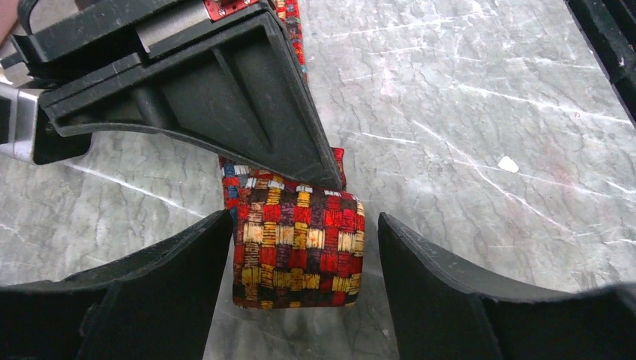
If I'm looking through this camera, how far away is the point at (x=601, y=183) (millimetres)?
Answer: Around 164 mm
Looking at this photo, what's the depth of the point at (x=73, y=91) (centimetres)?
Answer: Around 12.2 cm
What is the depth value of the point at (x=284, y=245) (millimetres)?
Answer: Around 126 mm
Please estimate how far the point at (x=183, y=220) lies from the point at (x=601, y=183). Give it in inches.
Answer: Around 8.6 in
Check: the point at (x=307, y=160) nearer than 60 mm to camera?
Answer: No
